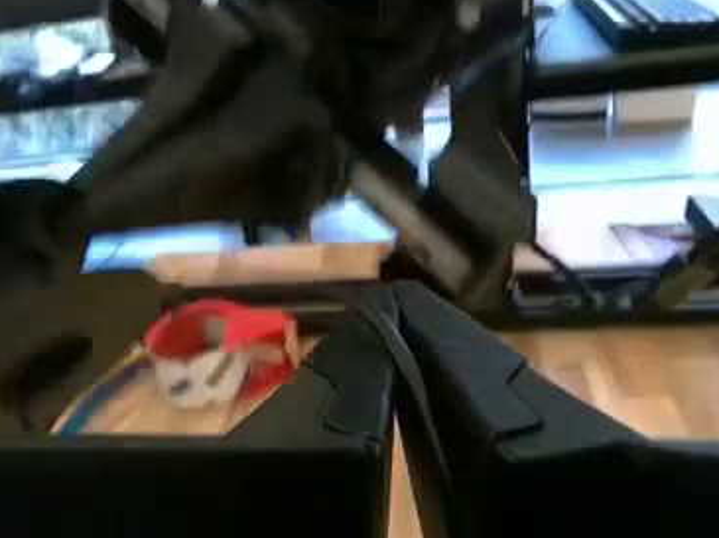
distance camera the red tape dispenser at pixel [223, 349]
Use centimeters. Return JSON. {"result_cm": 53.2}
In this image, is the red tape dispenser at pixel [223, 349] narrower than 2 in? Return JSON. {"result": false}
